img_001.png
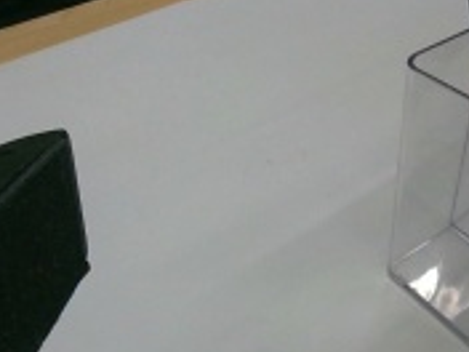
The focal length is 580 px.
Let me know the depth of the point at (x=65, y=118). 0.359 m
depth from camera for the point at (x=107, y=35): 0.438 m
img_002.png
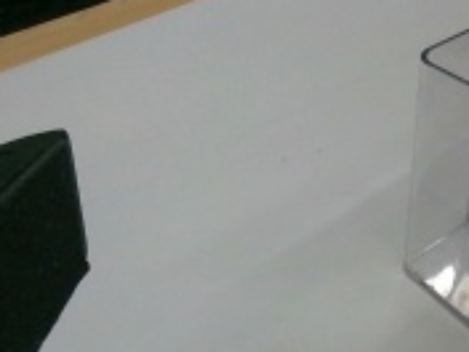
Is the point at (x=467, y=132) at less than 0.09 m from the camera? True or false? False
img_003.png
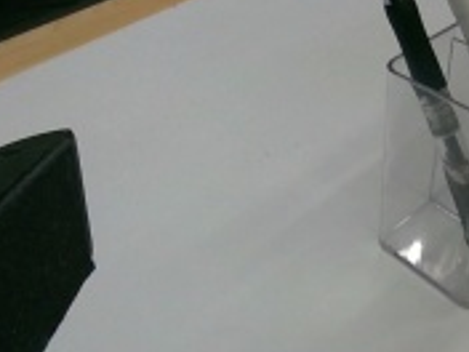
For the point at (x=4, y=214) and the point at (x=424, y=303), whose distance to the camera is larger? The point at (x=424, y=303)
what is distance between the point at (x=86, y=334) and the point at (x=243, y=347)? 0.073 m
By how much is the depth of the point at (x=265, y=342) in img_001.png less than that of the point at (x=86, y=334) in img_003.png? 0.044 m
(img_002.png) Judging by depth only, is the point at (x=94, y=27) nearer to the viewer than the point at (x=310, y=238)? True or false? False
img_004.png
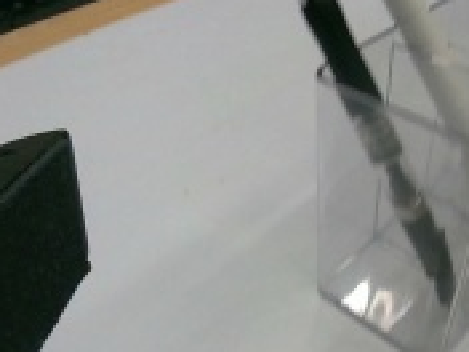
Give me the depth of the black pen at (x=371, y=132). 0.170 m
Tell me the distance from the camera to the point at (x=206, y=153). 0.326 m
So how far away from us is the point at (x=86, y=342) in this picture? 0.233 m
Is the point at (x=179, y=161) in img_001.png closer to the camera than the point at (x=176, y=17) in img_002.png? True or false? True
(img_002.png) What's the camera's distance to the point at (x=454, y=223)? 0.195 m
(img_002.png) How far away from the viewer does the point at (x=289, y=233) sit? 0.267 m
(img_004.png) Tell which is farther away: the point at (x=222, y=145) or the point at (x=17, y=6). The point at (x=17, y=6)
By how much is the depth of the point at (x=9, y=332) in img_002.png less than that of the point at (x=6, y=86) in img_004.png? 0.327 m
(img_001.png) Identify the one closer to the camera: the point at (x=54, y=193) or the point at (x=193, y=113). The point at (x=54, y=193)
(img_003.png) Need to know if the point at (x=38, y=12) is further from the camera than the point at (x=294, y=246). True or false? True
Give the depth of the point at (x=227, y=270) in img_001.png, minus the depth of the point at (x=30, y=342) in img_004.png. 0.172 m
